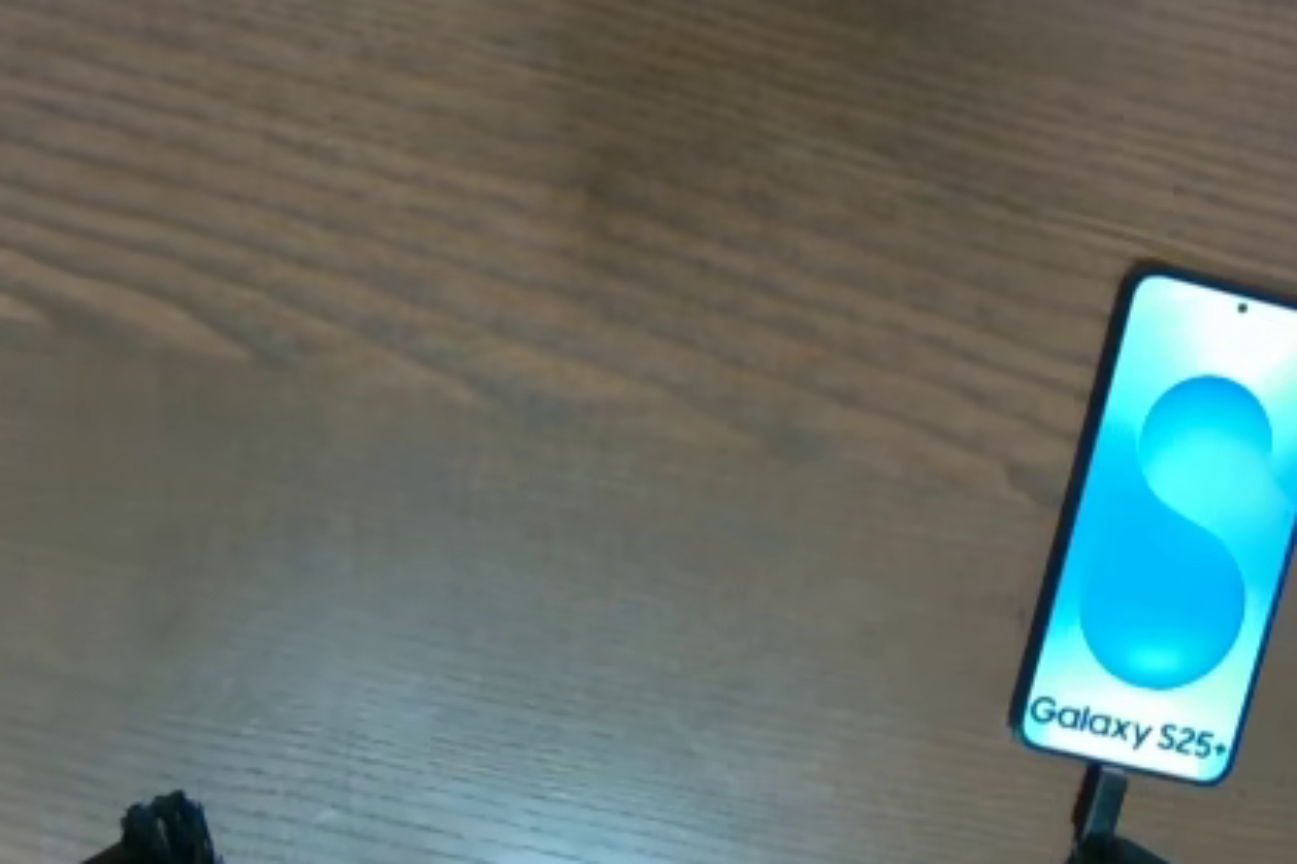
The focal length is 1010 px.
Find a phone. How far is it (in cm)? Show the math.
Position in the image: (1224, 354)
Opposite edges: (1118, 765), (1241, 288)
Size in the image = √((1241 - 1118)² + (765 - 288)²) = 493 px
Actual size ≈ 15.7 cm
Depth = focal length × actual size / size in the image = 1010 × 15.7 / 493 = 32.2 cm
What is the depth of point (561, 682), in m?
0.321
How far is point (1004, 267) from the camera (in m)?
0.318
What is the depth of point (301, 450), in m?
0.308
